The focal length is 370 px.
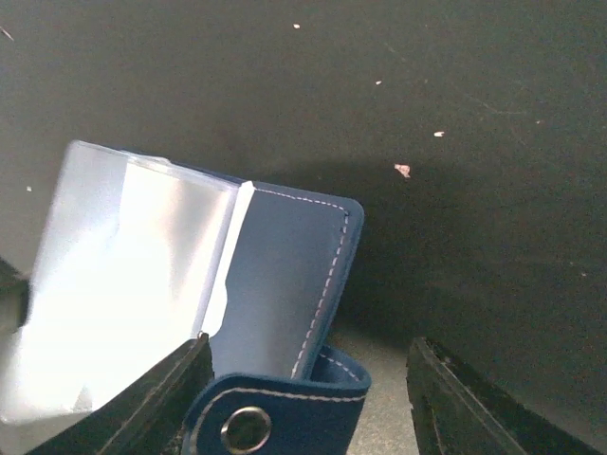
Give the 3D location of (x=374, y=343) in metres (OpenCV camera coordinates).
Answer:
(0.028, 0.043, 0.139)

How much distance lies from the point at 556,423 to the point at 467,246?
62 mm

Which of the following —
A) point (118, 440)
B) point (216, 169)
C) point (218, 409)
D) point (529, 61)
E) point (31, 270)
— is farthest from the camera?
point (31, 270)

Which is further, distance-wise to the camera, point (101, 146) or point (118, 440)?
point (101, 146)

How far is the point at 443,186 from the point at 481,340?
0.055 meters

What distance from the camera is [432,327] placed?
132mm

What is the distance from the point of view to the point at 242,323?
13.7 centimetres

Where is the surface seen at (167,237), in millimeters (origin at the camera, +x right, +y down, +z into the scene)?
(-56, 4, 157)

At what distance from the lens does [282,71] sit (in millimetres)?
162

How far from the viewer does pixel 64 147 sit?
207 mm

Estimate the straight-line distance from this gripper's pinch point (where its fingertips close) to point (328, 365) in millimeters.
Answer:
20

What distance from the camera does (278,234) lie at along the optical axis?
0.132 metres

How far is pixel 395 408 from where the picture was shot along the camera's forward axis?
13.5 cm

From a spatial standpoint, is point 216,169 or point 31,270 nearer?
point 216,169

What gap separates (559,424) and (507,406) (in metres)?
0.081

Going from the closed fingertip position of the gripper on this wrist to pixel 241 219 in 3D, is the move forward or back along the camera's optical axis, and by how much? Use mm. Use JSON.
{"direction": "forward", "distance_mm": 51}

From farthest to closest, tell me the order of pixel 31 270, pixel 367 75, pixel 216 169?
1. pixel 31 270
2. pixel 216 169
3. pixel 367 75

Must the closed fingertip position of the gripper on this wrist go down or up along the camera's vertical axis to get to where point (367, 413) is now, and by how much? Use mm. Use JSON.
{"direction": "down", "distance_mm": 36}

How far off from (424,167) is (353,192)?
0.092 feet

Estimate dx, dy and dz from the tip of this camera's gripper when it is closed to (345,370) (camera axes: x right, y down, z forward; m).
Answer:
(0.011, 0.008, 0.012)

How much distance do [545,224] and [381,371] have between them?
0.250 feet

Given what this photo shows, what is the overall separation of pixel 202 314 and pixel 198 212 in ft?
0.137

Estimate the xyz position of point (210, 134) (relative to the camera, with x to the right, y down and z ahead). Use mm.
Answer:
(-42, -44, 173)

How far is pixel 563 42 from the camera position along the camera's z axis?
0.124m

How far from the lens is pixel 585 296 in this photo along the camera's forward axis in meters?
0.117

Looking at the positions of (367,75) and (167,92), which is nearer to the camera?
(367,75)

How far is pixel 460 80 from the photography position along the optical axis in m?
0.135
